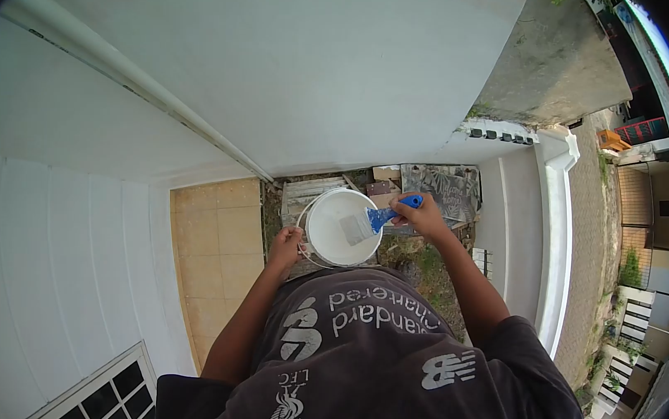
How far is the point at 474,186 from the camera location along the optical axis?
6.835ft

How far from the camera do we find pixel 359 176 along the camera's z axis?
7.415 feet

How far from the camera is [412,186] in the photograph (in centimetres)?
207.2

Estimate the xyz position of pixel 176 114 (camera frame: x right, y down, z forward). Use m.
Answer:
(-0.469, -0.297, 0.625)

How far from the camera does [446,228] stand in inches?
17.22

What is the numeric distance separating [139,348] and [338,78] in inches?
85.80

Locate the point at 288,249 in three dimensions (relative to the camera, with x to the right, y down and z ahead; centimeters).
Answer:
(-9.6, 8.3, 51.8)

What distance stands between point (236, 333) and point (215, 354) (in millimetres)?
54

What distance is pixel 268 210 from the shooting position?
213.2 centimetres

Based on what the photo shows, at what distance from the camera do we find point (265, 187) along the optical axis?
213.8 cm

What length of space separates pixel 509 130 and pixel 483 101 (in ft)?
1.29

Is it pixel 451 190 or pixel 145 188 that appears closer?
pixel 145 188

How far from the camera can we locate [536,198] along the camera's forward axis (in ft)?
4.48

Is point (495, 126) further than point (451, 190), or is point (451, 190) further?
point (451, 190)

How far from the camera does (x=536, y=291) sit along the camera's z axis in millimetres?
1303

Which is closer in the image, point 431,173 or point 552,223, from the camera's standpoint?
point 552,223

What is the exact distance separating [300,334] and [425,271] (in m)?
2.02

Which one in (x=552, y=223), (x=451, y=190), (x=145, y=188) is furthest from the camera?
(x=451, y=190)

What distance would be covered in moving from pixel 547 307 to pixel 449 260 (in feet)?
5.09

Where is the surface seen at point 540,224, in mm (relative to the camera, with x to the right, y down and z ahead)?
(1407, 63, 1310)

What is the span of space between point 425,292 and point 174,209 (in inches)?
94.25

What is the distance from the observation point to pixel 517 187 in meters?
1.61

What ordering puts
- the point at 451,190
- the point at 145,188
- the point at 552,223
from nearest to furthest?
the point at 552,223 → the point at 145,188 → the point at 451,190
